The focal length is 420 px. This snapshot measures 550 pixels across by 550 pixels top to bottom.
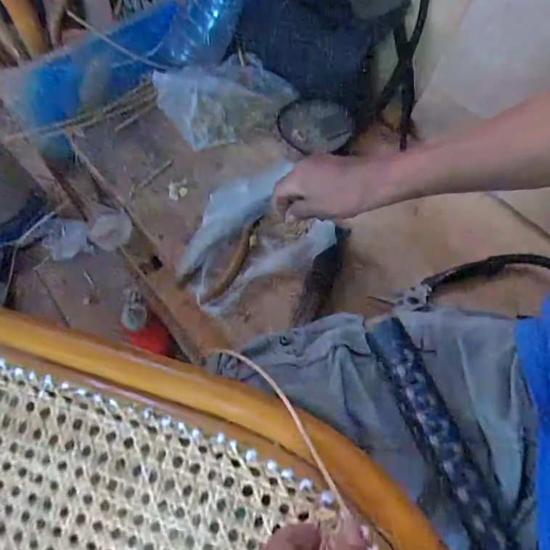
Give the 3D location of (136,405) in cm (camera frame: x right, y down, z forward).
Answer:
(-9.8, 9.2, 30.0)

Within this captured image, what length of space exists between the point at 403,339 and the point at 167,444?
0.594 feet

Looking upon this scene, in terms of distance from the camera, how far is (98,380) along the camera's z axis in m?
0.312

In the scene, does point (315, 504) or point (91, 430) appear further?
point (91, 430)

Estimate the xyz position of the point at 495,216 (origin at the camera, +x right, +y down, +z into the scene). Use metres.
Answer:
(0.296, -0.079, 0.571)

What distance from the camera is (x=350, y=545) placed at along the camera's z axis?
207 millimetres

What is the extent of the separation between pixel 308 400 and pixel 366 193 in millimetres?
190

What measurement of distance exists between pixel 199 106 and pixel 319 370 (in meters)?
0.385

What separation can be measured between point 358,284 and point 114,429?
295mm

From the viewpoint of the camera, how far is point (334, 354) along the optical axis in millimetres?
329

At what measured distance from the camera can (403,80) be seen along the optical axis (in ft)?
1.887

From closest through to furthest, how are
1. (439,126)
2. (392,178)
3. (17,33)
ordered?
(392,178) → (439,126) → (17,33)

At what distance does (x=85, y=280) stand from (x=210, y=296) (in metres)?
0.447

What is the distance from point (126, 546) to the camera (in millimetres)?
281

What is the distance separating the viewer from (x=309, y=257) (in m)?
0.490

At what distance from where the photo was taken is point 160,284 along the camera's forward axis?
557 millimetres

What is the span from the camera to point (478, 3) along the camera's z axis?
0.533 metres

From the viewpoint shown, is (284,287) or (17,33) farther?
(17,33)

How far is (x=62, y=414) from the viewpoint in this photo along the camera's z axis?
0.998 feet

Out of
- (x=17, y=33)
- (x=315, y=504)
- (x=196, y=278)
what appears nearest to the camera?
(x=315, y=504)

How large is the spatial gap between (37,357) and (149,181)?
289 mm

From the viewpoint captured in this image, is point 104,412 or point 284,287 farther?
point 284,287

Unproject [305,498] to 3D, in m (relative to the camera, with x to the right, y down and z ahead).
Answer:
(0.020, 0.142, 0.270)
